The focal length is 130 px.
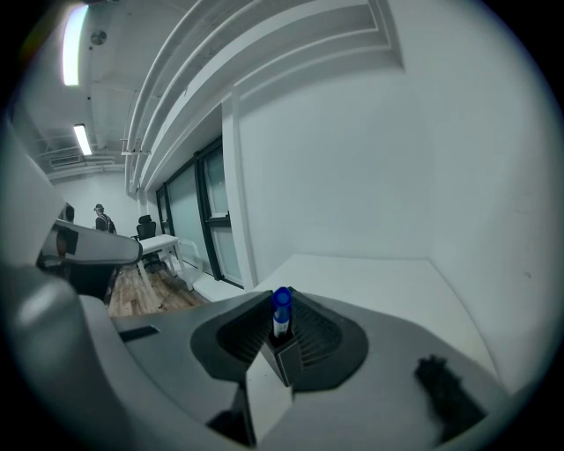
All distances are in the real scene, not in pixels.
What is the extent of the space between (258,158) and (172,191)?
2.393m

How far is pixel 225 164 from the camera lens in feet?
2.480

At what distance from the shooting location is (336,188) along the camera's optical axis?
51.8 cm

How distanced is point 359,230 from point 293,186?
353 millimetres

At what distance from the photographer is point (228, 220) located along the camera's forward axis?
1219 mm

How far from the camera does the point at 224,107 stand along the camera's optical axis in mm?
681

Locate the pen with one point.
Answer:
(280,307)

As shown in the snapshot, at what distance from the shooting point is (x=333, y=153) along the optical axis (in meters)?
0.490

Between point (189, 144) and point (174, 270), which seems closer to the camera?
point (189, 144)

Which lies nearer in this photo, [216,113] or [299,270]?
[299,270]

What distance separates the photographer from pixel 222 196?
52.57 inches

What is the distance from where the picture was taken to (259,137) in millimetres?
644

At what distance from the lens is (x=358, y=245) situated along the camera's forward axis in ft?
1.695

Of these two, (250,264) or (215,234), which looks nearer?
(250,264)

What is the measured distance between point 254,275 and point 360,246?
67.8cm

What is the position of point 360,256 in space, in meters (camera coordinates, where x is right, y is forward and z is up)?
(0.331, 0.518, -0.137)

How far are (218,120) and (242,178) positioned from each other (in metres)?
0.650

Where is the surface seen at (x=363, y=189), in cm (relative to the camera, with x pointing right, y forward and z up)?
(31.1, 46.5, 13.8)
